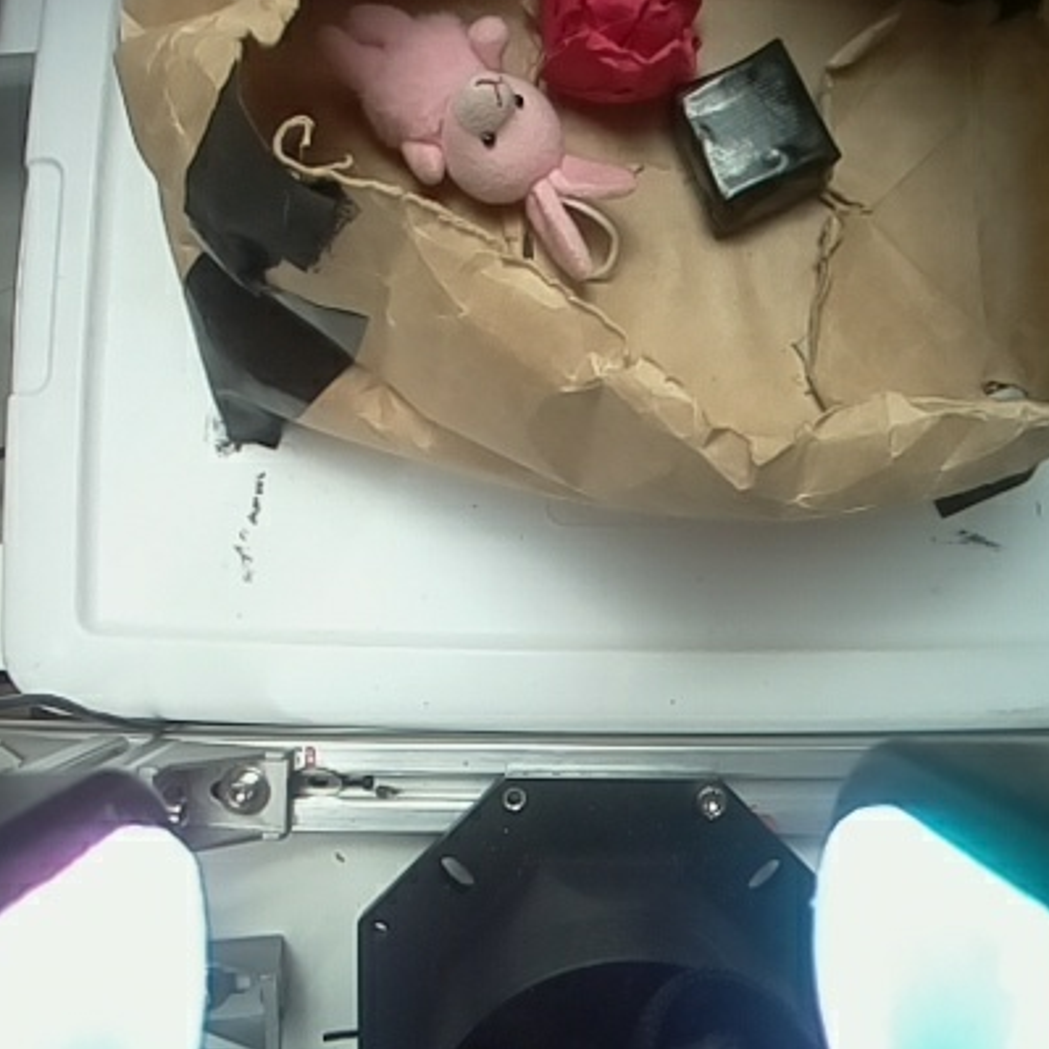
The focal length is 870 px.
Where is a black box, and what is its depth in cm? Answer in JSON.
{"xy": [758, 132], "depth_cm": 27.0}
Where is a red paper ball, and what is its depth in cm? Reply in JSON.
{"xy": [621, 11], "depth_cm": 25.5}
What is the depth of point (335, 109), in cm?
29.4
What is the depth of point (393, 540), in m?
0.288
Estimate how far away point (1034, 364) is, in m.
0.270
